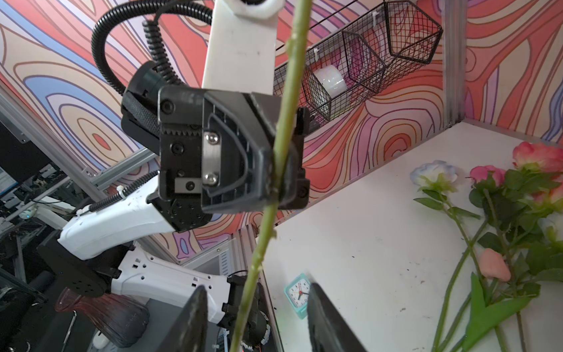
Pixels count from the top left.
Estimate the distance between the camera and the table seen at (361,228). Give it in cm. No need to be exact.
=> Roughly 59cm.
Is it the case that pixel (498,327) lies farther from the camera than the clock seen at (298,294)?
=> no
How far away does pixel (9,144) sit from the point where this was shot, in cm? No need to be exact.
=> It's about 48cm away.
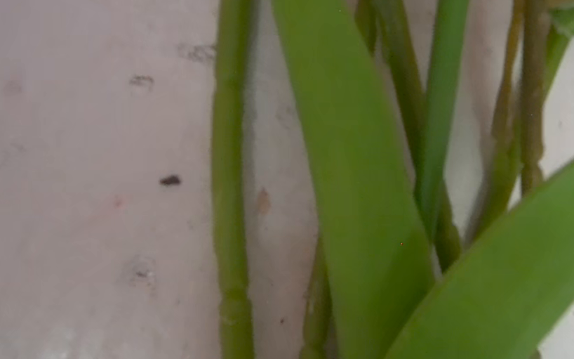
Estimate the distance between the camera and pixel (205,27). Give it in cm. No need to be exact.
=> Roughly 9cm.
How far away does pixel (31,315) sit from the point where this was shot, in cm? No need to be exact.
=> It's about 9cm away.
